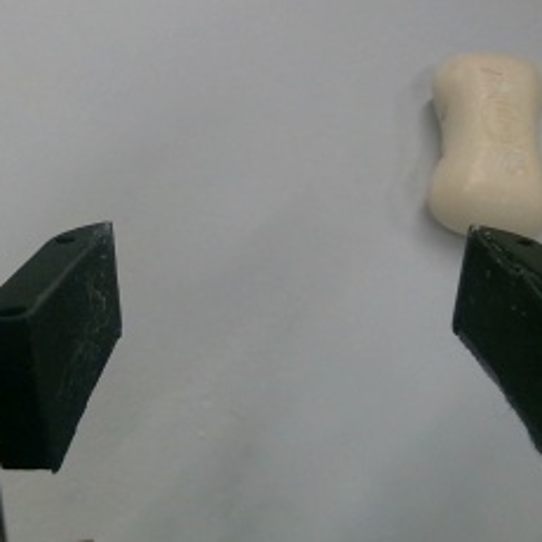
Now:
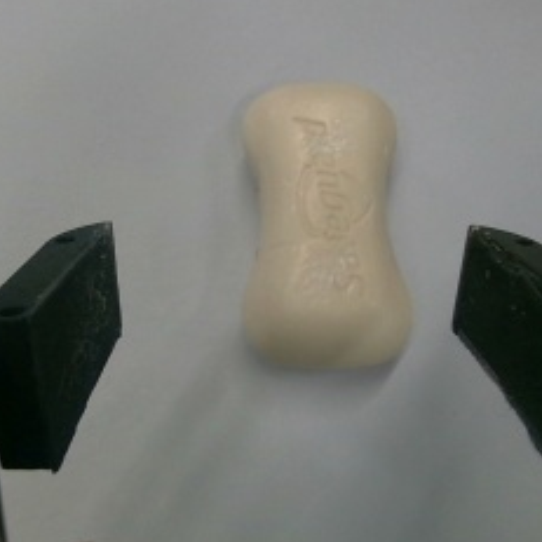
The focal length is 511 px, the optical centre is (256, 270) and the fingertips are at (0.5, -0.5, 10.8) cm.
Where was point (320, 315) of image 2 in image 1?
[495, 187]
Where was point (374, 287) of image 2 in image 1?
[534, 177]
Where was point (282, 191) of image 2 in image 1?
[471, 111]
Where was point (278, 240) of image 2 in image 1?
[467, 139]
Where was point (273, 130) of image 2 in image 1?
[464, 73]
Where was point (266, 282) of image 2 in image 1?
[456, 165]
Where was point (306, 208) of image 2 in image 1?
[488, 122]
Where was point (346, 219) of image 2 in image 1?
[515, 132]
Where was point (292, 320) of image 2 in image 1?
[475, 188]
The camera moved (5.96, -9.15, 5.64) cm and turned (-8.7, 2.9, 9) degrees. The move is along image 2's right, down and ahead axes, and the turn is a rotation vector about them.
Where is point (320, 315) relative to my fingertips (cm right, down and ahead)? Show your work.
In image 1: (495, 187)
Lens distortion: small
With the camera's turn undone = (495, 187) rotated by (8.7, -2.9, -9) degrees = (451, 72)
Disparity in y = 72 - 315 = -243 px
Pixels from centre = 72 - 270 = -198 px
Depth = (focal length * move down - pixels from centre * move ahead) / disparity = (511 * (-9.15) - (-198) * 5.64) / (-243) = (-4675.65 - (-1116.72)) / (-243) = -3558.93 / (-243) = 14.6 cm
Right of the camera = (x - centre x) * depth / focal length = (320 - 256) * 14.6 / 511 = 1.8 cm
Down from the camera = (y - centre y) * depth / focal length = (315 - 270) * 14.6 / 511 = 1.3 cm
From the fingertips = (right, down, depth) - fingertips = (1.8, 1.3, 14.6) - (0.5, -0.5, 10.8) = (1.3, 1.8, 3.8) cm
Between the fingers? no
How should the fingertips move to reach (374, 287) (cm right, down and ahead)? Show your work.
In image 1: (534, 177)
Lens distortion: small
With the camera's turn undone = (534, 177) rotated by (8.7, -2.9, -9) degrees = (489, 56)
Disparity in y = 56 - 287 = -231 px
Pixels from centre = 56 - 270 = -214 px
Depth = (focal length * move down - pixels from centre * move ahead) / disparity = (511 * (-9.15) - (-214) * 5.64) / (-231) = (-4675.65 - (-1206.96)) / (-231) = -3468.69 / (-231) = 15.0 cm
Right of the camera = (x - centre x) * depth / focal length = (374 - 256) * 15.0 / 511 = 3.5 cm
Down from the camera = (y - centre y) * depth / focal length = (287 - 270) * 15.0 / 511 = 0.5 cm
From the fingertips = (right, down, depth) - fingertips = (3.5, 0.5, 15.0) - (0.5, -0.5, 10.8) = (3.0, 1.0, 4.2) cm
Between the fingers? no
